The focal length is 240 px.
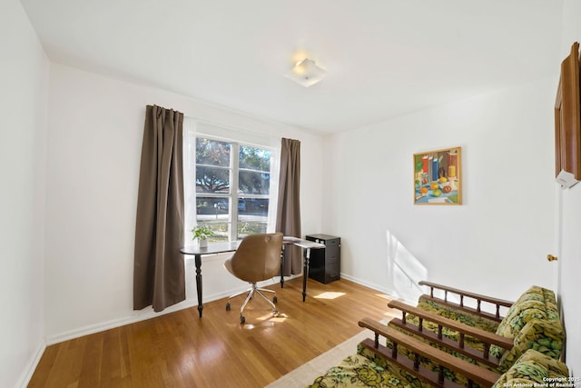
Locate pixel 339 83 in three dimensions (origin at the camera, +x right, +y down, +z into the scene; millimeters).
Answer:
(505, -1130, 2420)

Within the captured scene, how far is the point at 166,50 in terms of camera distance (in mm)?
1956

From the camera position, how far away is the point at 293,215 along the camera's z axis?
3889mm

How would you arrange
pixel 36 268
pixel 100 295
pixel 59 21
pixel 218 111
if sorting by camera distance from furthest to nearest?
1. pixel 218 111
2. pixel 100 295
3. pixel 36 268
4. pixel 59 21

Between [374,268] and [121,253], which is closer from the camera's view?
[121,253]

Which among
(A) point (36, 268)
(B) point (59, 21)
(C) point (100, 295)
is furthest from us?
(C) point (100, 295)

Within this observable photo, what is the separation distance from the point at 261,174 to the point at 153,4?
8.00 ft

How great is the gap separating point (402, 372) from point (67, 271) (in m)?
2.84

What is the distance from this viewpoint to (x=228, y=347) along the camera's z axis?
84.0 inches

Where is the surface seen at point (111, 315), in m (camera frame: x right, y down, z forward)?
(-1.82, 1.24, 2.41)

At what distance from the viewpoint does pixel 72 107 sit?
223 centimetres

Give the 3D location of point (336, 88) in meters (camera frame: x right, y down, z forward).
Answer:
(0.49, -1.13, 2.54)

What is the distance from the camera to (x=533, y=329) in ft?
3.53

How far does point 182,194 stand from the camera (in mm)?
2793

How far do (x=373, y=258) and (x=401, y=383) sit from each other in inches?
98.0

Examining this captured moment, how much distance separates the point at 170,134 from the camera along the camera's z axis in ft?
8.74

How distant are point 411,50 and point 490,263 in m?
2.29

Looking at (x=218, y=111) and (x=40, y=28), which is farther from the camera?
(x=218, y=111)

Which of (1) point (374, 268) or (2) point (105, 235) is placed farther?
(1) point (374, 268)

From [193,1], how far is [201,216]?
2.31 m

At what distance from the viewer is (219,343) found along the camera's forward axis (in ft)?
7.22

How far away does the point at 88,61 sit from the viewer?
2.11 meters

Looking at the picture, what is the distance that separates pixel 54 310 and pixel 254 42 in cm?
291
